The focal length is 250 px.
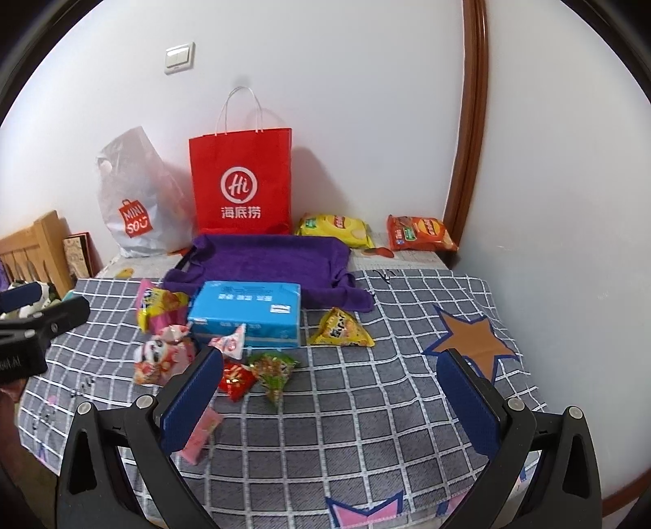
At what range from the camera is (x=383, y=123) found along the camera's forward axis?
0.546 meters

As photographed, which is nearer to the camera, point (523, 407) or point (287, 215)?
point (523, 407)

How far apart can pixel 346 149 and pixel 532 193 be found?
0.460 metres

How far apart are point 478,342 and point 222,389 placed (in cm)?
39.2

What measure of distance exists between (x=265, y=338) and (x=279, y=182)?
0.330 metres

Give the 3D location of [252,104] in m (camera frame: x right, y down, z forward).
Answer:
(-0.190, -0.422, 0.489)

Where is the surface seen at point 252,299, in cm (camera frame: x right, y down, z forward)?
(-10.7, 3.1, 33.4)

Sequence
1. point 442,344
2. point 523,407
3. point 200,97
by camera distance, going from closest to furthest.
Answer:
point 523,407 < point 442,344 < point 200,97

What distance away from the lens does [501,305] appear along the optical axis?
1.643 ft

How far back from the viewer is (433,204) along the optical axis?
681mm

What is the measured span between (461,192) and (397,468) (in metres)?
0.689

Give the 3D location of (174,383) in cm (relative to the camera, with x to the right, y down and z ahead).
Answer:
(-5.6, 3.8, 7.2)

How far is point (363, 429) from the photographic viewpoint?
0.244 meters

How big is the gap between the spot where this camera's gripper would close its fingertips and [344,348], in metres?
0.231

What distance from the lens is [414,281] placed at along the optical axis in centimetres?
49.7

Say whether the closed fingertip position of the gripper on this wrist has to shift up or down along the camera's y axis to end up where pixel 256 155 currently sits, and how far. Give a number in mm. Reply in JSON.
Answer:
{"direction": "up", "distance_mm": 286}

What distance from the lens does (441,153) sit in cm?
59.8

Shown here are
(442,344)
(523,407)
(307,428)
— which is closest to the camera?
(523,407)

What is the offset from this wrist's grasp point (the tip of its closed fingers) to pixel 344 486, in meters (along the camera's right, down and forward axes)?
(0.013, 0.179, 0.062)

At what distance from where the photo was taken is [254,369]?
279 millimetres

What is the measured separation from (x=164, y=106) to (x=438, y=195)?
32.30 inches

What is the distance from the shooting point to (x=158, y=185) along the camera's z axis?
437 mm

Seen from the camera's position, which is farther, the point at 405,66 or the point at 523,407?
the point at 405,66

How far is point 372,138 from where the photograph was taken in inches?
22.41

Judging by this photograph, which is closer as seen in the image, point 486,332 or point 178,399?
point 178,399

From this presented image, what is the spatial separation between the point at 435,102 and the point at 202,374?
2.440 ft

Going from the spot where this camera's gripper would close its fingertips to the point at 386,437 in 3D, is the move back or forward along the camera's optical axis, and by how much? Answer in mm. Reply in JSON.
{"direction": "forward", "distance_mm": 108}
